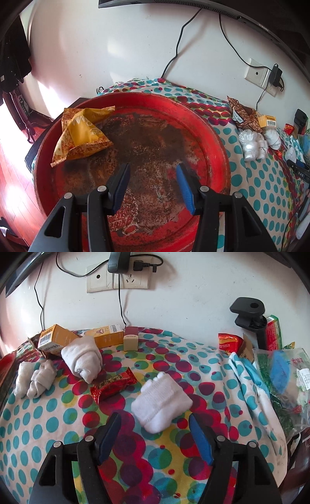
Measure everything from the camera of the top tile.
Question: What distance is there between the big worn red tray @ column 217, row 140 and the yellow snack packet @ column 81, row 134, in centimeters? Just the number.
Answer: 22.2

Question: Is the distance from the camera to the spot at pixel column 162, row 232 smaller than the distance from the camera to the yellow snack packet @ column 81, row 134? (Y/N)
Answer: Y

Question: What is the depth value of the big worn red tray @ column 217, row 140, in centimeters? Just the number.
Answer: 19.0

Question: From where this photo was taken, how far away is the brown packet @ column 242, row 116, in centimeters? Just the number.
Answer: 23.5

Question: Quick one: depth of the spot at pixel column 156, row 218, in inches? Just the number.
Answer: 5.1

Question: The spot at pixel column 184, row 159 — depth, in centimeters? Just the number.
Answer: 19.9

